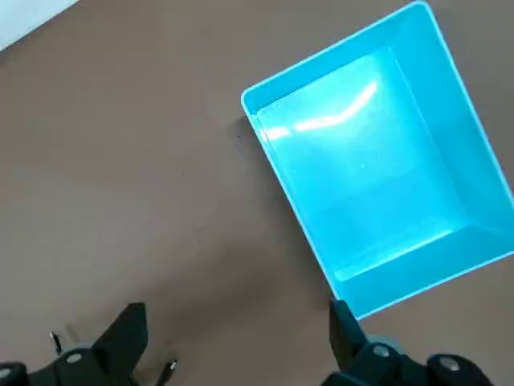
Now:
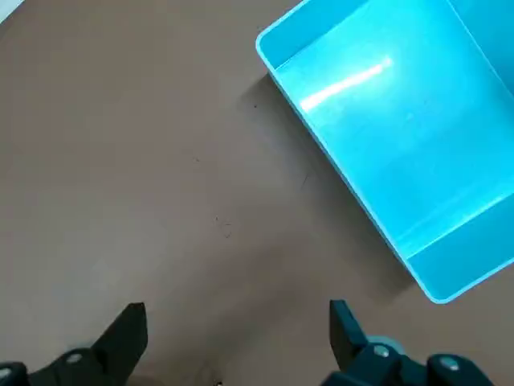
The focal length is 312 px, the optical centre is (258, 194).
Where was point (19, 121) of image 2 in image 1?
[35, 117]
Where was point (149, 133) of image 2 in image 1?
[144, 145]
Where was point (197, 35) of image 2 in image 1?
[196, 71]
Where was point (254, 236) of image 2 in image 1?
[220, 244]
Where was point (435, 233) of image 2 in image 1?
[367, 264]
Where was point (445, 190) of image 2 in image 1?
[379, 231]
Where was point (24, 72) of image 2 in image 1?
[45, 77]
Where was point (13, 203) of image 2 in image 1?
[19, 186]
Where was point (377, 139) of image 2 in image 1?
[331, 181]
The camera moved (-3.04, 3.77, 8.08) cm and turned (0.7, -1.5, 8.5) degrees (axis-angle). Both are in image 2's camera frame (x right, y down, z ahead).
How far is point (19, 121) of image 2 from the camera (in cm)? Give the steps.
In image 1: (35, 117)
Lens distortion: small
Without the rotation = (35, 117) rotated by (-0.7, 1.5, -8.5) degrees = (39, 155)
Disparity in y = 155 - 121 = 34 px
Pixels from centre = 155 - 194 = -39 px
Depth = (focal length * move down - pixels from centre * move ahead) / disparity = (312 * 3.77 - (-39) * 8.08) / 34 = (1176.24 - (-315.12)) / 34 = 1491.36 / 34 = 43.9 cm
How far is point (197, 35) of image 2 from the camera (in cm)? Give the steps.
In image 1: (196, 71)
Lens distortion: small
Without the rotation = (196, 71) rotated by (-0.7, 1.5, -8.5) degrees = (188, 86)
Disparity in y = 86 - 35 = 51 px
Pixels from centre = 86 - 194 = -108 px
Depth = (focal length * move down - pixels from centre * move ahead) / disparity = (312 * 3.77 - (-108) * 8.08) / 51 = (1176.24 - (-872.64)) / 51 = 2048.88 / 51 = 40.2 cm
